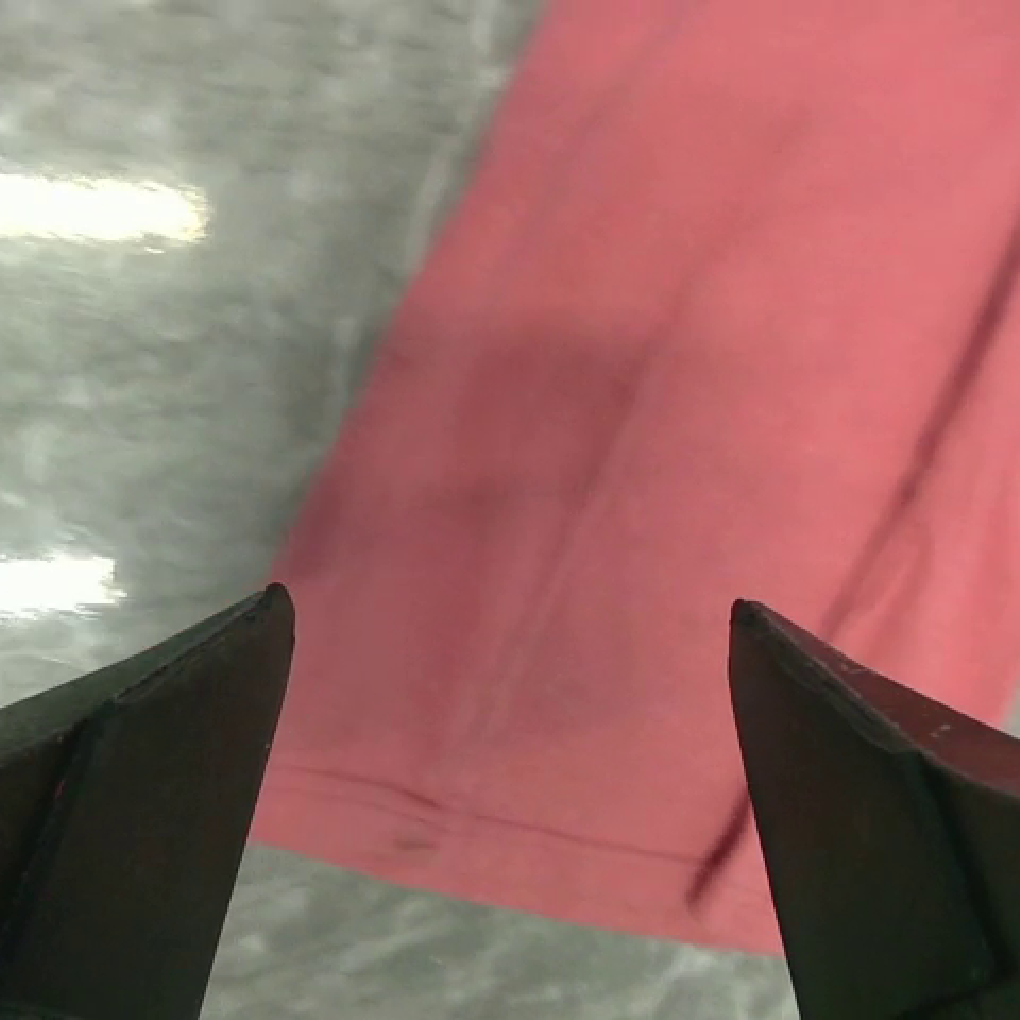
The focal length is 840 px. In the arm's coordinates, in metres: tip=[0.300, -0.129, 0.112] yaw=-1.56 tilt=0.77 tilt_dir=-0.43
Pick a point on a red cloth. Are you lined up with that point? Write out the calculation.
Red cloth: at (795, 313)
Going straight down, the gripper lands at: (391, 514)
Offset right in the image ≈ 0.131 m
Offset up in the image ≈ 0.060 m
Image right, in the arm's axes = (cos(yaw), sin(yaw)) = (cos(-1.56), sin(-1.56)) = (0.011, -1.000)
Image up, in the arm's axes = (-sin(yaw), cos(yaw)) = (1.000, 0.011)
Move = offset right × image right + offset up × image up = 0.131 × (0.011, -1.000) + 0.060 × (1.000, 0.011) = (0.061, -0.130) m
Target = tip + move = (0.300, -0.129) + (0.061, -0.130) = (0.361, -0.259) m
Distance to move = √(0.061² + (-0.130)²) = 0.144 m
Lined up (within 0.02 m)? 0.144 ≥ 0.02, so no
